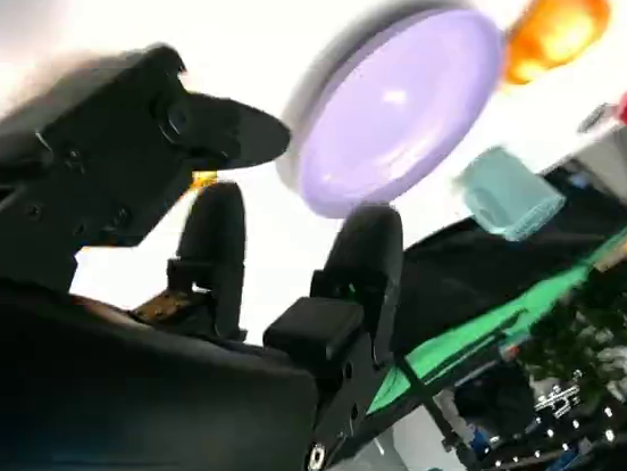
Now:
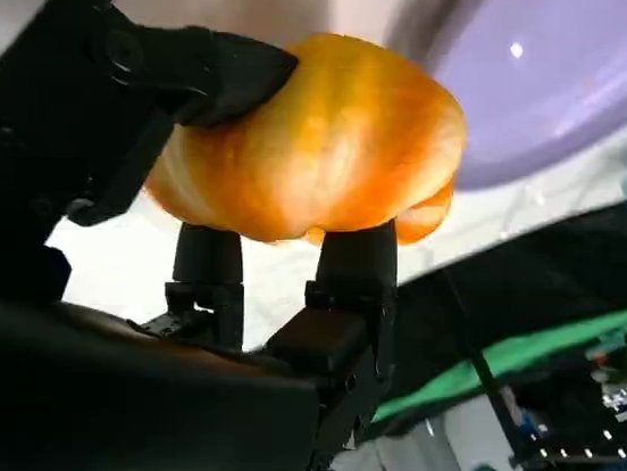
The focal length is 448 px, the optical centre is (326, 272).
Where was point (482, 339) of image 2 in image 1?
[402, 345]
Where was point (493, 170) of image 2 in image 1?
[363, 201]
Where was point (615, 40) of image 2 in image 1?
[417, 112]
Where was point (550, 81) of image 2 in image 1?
[385, 139]
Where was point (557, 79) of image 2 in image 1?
[389, 138]
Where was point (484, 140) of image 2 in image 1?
[351, 182]
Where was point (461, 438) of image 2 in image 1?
[410, 451]
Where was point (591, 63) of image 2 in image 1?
[407, 126]
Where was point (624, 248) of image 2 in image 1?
[501, 252]
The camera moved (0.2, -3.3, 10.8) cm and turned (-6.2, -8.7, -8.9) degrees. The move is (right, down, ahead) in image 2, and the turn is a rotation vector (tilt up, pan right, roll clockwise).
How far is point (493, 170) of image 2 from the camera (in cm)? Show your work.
Same point in image 1: (363, 201)
Lens distortion: small
Corrected for the turn = (363, 201) rotated by (6.2, 8.7, 8.9) degrees = (449, 160)
Disparity in x = 449 - 493 = -44 px
Pixels from centre = 449 - 326 = 123 px
Depth = (focal length * move right - pixels from centre * move ahead) / disparity = (448 * 0.2 - 123 * 10.8) / (-44) = (89.6 - 1328.4) / (-44) = -1238.8 / (-44) = 28.2 cm
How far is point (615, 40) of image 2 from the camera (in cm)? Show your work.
Same point in image 1: (417, 112)
Lens distortion: small
Corrected for the turn = (417, 112) rotated by (6.2, 8.7, 8.9) degrees = (527, 69)
Disparity in x = 527 - 615 = -88 px
Pixels from centre = 527 - 326 = 201 px
Depth = (focal length * move right - pixels from centre * move ahead) / disparity = (448 * 0.2 - 201 * 10.8) / (-88) = (89.6 - 2170.8) / (-88) = -2081.2 / (-88) = 23.6 cm
